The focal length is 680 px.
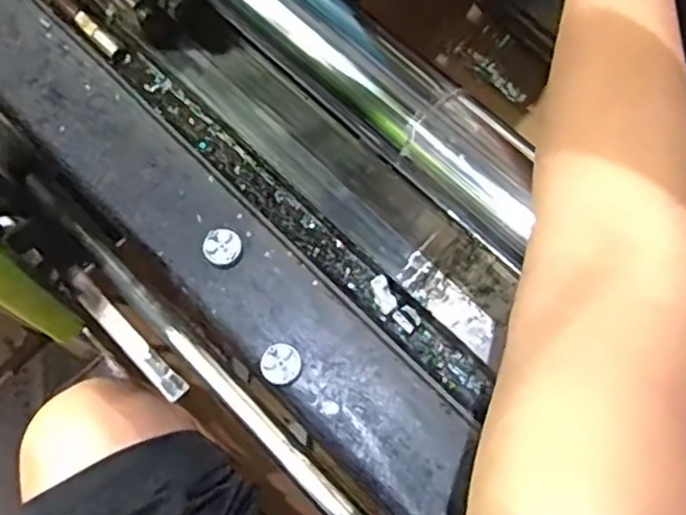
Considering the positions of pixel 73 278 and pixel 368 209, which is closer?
pixel 73 278

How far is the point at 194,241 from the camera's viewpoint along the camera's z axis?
549 mm

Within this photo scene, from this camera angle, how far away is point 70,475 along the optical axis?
0.462 metres

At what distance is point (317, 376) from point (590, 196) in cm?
27.2

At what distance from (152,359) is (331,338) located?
136mm

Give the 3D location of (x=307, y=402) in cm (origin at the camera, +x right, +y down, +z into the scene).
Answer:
(-2.7, 10.9, 50.6)

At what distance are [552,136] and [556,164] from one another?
1.8 cm

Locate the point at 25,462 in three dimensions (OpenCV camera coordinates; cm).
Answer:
(-22.5, 14.5, 47.9)

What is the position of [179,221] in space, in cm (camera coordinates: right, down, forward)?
(-13.4, -3.0, 55.6)

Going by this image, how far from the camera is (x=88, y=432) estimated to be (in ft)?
1.559

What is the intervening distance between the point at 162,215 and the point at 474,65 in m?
0.503

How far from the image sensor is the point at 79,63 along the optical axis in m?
0.616

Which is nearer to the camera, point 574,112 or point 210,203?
point 574,112

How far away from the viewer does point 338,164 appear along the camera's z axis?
559mm

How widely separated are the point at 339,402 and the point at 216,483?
0.105 meters

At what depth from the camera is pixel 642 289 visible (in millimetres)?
270

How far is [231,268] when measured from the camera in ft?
1.781

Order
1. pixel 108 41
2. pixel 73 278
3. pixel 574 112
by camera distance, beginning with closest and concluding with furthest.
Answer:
1. pixel 574 112
2. pixel 73 278
3. pixel 108 41

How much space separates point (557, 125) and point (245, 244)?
0.286 metres

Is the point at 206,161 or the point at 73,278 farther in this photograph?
the point at 206,161

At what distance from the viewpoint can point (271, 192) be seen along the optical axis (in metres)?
0.567

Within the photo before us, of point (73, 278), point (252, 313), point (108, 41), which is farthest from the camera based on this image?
point (108, 41)

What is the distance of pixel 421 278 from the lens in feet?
1.714
